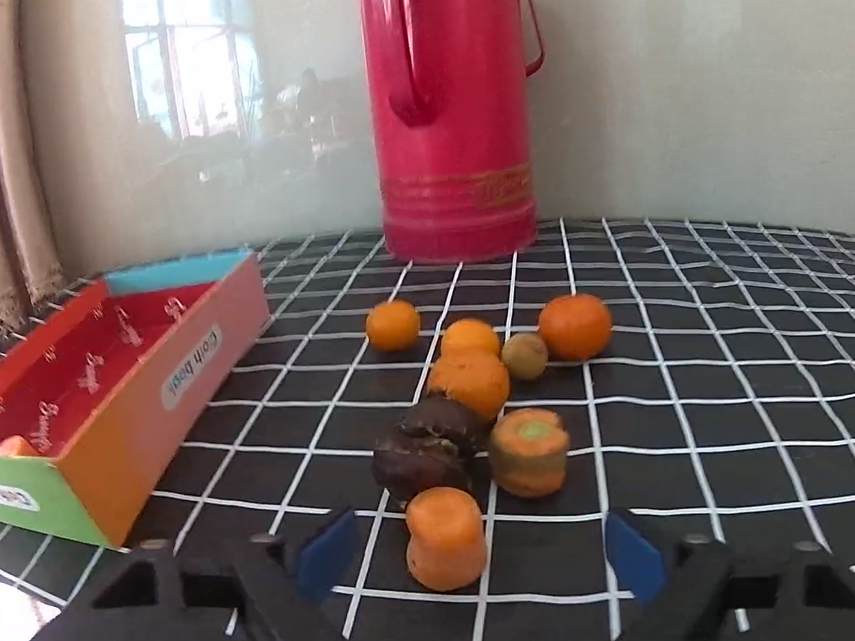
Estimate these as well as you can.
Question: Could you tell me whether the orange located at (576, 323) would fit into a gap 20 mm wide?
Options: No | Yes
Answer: No

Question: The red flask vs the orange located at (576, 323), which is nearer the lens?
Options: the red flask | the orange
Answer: the orange

